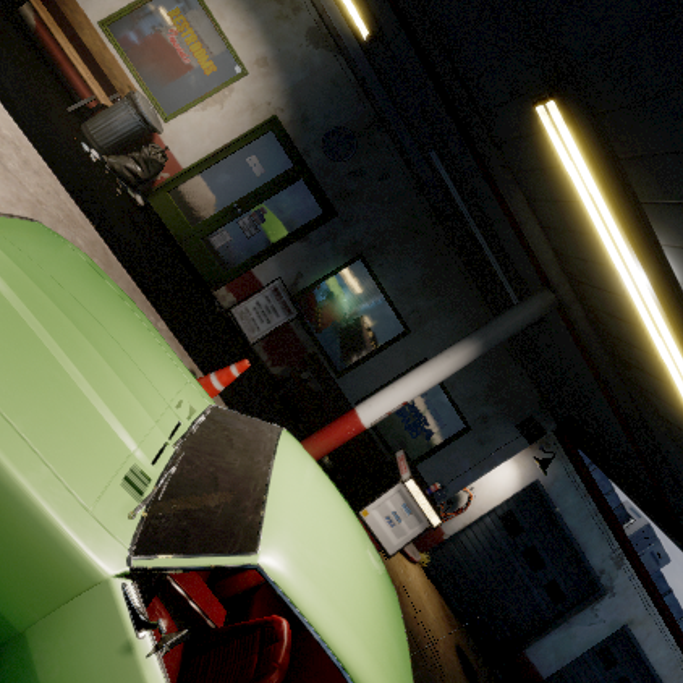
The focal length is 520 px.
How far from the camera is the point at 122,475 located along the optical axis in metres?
2.75

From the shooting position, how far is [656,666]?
42.5 feet

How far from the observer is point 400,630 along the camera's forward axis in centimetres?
365

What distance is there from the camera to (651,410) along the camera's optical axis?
5399 millimetres

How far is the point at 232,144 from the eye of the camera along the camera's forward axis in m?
8.60

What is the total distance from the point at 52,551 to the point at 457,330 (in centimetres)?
801

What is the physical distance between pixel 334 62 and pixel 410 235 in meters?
3.17

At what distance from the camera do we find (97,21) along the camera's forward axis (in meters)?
7.97

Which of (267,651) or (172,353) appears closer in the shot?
(267,651)

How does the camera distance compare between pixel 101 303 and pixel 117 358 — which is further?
pixel 101 303

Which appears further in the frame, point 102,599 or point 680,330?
point 680,330

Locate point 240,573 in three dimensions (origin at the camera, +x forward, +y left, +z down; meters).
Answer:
(3.75, 0.63, 1.50)

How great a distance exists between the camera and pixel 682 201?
9.00ft

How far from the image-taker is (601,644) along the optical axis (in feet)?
42.4

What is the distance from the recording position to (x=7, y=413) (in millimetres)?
2350

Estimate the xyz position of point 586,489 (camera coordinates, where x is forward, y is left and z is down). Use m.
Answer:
(11.51, -5.54, 3.28)

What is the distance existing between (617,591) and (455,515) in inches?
184

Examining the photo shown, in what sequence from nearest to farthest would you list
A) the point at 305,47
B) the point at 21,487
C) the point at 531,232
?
the point at 21,487 < the point at 531,232 < the point at 305,47

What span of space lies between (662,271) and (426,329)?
618cm

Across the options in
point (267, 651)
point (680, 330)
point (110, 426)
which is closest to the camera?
point (110, 426)

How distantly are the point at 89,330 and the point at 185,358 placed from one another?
3.12 m

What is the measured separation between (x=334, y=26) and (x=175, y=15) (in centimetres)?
251

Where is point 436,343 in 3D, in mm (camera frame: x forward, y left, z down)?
(9578, -1799, 8)
